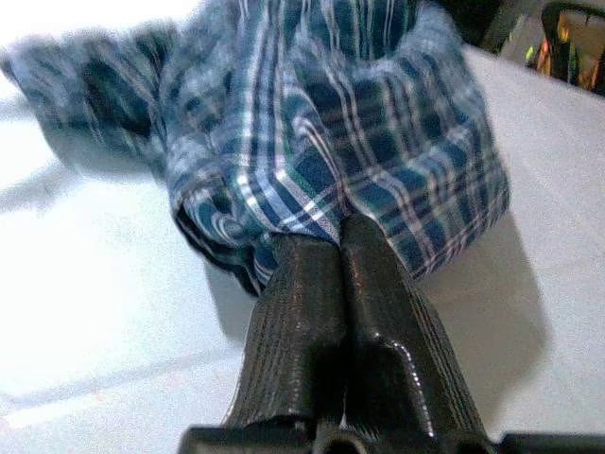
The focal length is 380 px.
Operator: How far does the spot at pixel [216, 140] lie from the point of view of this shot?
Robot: around 14 centimetres
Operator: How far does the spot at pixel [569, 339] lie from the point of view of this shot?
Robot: around 18 centimetres
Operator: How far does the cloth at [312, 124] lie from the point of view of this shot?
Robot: around 11 centimetres
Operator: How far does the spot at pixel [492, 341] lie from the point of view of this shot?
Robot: around 17 centimetres
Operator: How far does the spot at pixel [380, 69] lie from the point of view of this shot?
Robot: around 15 centimetres
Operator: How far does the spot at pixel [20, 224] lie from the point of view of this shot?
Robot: around 15 centimetres
